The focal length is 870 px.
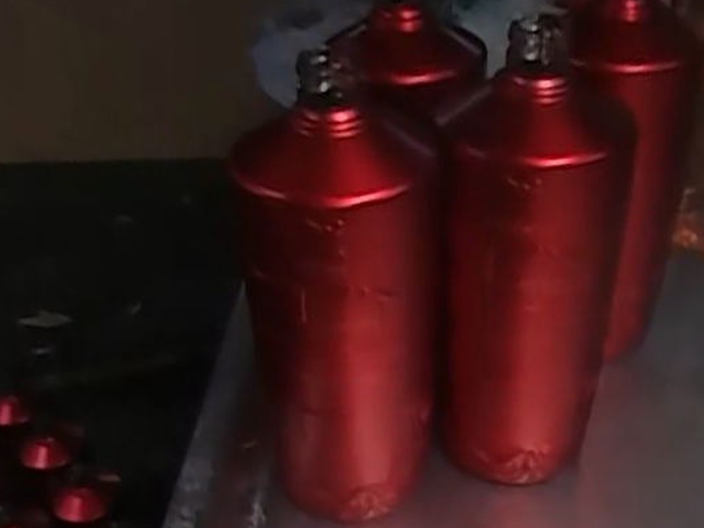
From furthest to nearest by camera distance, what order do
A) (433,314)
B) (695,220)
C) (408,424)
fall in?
(695,220) > (408,424) > (433,314)

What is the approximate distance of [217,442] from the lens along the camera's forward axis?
0.45 metres

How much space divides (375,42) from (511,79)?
4.62 inches

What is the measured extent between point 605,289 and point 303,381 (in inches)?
5.25

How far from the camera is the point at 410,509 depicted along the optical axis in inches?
16.27

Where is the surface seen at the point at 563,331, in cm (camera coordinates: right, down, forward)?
(9.0, 2.9, 37.4)

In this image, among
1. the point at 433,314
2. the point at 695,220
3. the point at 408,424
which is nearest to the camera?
the point at 433,314

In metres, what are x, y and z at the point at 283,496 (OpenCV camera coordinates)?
(-0.033, 0.112, 0.419)

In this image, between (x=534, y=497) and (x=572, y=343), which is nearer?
(x=572, y=343)

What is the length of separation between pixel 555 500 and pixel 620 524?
32 mm

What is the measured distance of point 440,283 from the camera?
1.114 ft

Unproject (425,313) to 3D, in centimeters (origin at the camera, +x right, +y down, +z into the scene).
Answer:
(2.9, 2.0, 34.9)

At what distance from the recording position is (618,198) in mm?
348

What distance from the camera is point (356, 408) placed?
1.197ft

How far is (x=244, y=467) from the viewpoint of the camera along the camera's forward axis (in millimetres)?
441

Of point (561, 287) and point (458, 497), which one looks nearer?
point (561, 287)

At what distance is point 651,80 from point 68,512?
839 millimetres

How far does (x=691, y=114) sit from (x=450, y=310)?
20.0cm

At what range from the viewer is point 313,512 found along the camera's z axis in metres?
0.41

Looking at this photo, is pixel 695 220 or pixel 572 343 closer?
pixel 572 343

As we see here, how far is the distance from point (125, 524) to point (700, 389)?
683mm

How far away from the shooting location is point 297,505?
1.365ft

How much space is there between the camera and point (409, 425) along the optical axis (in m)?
0.39
